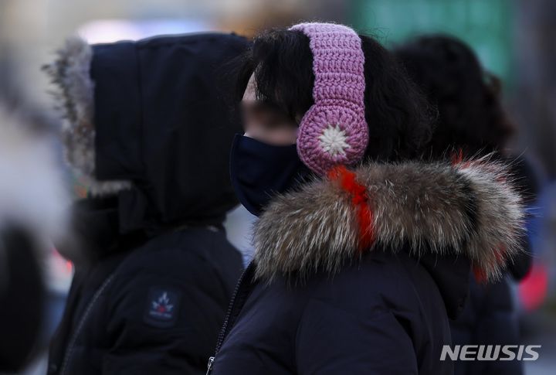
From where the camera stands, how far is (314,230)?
336cm

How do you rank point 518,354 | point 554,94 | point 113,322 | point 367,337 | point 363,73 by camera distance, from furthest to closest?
point 554,94
point 518,354
point 113,322
point 363,73
point 367,337

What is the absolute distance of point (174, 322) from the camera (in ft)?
15.6

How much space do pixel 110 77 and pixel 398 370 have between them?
2728mm

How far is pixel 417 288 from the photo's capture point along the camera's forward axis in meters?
3.39

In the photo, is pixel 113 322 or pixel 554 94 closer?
pixel 113 322

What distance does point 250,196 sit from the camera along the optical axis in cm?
386

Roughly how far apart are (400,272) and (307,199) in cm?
25

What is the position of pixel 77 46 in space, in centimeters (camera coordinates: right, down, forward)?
(-68, -48, 576)

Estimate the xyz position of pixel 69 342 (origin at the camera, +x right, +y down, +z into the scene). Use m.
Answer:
(-0.64, 0.48, 5.18)

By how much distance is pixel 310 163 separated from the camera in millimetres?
3650

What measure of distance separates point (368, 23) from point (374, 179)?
623 inches

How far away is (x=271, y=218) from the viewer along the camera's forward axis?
3.50 meters

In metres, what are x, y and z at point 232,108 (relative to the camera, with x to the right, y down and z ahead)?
(-0.13, -0.22, 4.81)

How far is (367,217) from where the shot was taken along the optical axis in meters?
3.33

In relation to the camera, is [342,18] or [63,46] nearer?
[63,46]

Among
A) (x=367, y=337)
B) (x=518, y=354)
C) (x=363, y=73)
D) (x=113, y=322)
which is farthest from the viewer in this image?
(x=518, y=354)

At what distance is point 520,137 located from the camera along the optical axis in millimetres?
20234

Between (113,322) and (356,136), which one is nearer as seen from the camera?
(356,136)

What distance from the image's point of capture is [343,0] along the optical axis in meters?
23.1

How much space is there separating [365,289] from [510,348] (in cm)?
268

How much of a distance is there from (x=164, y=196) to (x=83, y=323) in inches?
22.2

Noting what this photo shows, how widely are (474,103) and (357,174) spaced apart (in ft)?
9.19
